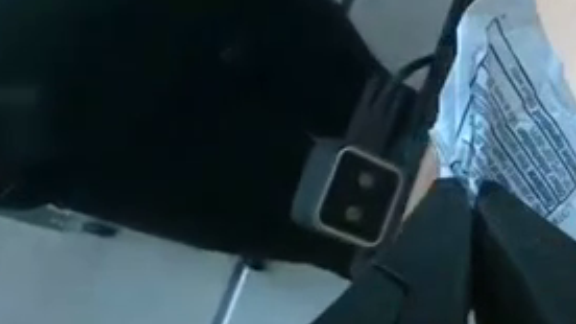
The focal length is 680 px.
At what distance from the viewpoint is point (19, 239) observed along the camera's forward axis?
2.876 meters

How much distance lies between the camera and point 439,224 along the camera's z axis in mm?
86

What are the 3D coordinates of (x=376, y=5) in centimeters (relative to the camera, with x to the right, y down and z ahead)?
(26.0, -45.8, 194.0)

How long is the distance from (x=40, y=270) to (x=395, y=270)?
2.729 meters

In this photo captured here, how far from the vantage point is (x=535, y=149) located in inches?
4.45

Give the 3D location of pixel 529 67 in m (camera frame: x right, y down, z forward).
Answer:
(0.042, -0.016, 0.112)

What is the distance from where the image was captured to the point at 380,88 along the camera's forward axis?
1.238ft

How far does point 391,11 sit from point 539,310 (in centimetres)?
187.9

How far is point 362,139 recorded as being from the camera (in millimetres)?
362

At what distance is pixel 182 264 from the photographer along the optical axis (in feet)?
6.563

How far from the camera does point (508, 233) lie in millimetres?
82

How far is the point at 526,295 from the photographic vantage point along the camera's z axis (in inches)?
2.73

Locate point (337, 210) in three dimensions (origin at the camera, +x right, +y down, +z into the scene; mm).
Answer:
(27, 24, 355)

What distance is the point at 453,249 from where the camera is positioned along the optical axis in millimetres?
79
